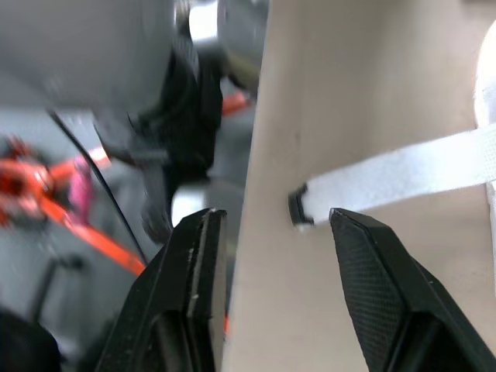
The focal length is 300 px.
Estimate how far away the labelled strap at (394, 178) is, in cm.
17.1
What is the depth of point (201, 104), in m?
0.33
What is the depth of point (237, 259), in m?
0.17
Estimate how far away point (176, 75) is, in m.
0.29
